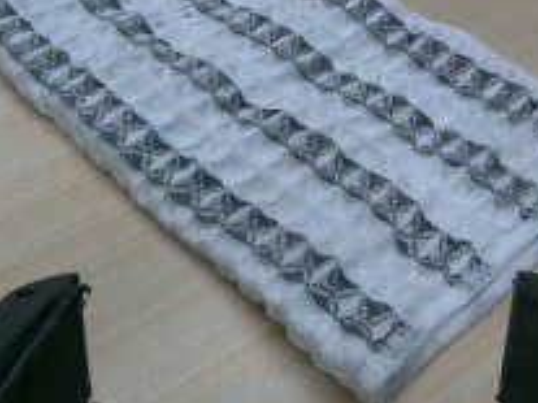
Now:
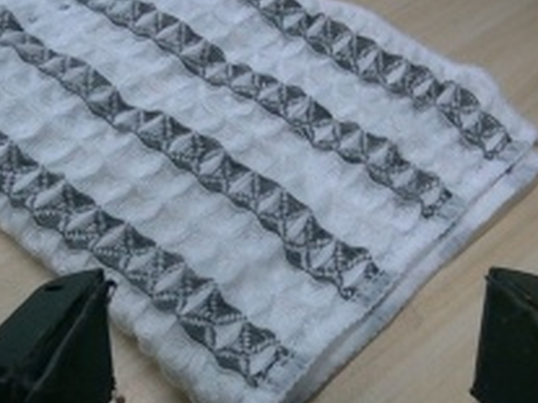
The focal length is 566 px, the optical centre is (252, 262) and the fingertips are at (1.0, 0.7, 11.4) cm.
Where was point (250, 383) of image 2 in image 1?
[372, 347]
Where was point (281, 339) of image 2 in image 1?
[398, 313]
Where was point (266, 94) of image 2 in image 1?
[373, 101]
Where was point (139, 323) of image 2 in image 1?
[268, 290]
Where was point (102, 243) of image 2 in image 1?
[231, 220]
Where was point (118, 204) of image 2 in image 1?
[243, 187]
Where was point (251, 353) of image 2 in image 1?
[369, 324]
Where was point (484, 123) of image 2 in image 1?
out of view
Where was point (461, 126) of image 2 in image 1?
out of view
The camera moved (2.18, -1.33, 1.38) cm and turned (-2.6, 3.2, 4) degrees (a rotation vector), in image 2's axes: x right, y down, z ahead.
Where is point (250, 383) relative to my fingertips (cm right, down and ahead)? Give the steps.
Match in image 1: (372, 347)
Lens distortion: small
Corrected for the turn = (372, 347) rotated by (2.6, -3.2, -4) degrees = (343, 313)
Shift in x = 343 − 250 = 93 px
Pixels from centre = 343 − 252 = 91 px
Depth = (focal length × move right − pixels from centre × move ahead) ÷ shift = (566 × 2.18 − 91 × 1.38) ÷ 93 = (1233.88 − 125.58) ÷ 93 = 1108.3 ÷ 93 = 11.9 cm
Right of the camera = (x − centre x) × depth ÷ focal length = (250 − 252) × 11.9 ÷ 566 = 0.0 cm
Down from the camera = (y − centre y) × depth ÷ focal length = (383 − 262) × 11.9 ÷ 566 = 2.5 cm
Offset = (right, down, depth) − fingertips = (0.0, 2.5, 11.9) − (1.0, 0.7, 11.4) = (-1.0, 1.8, 0.5) cm
Between the fingers? no
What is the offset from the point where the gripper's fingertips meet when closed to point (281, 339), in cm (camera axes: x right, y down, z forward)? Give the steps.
Match in image 1: (398, 313)
Lens distortion: small
Corrected for the turn = (398, 313) rotated by (2.6, -3.2, -4) degrees = (367, 278)
Shift in x = 367 − 281 = 86 px
Pixels from centre = 367 − 252 = 115 px
Depth = (focal length × move right − pixels from centre × move ahead) ÷ shift = (566 × 2.18 − 115 × 1.38) ÷ 86 = (1233.88 − 158.7) ÷ 86 = 1075.18 ÷ 86 = 12.5 cm
Right of the camera = (x − centre x) × depth ÷ focal length = (281 − 252) × 12.5 ÷ 566 = 0.6 cm
Down from the camera = (y − centre y) × depth ÷ focal length = (339 − 262) × 12.5 ÷ 566 = 1.7 cm
Offset = (right, down, depth) − fingertips = (0.6, 1.7, 12.5) − (1.0, 0.7, 11.4) = (-0.4, 1.0, 1.1) cm
Between the fingers? maybe
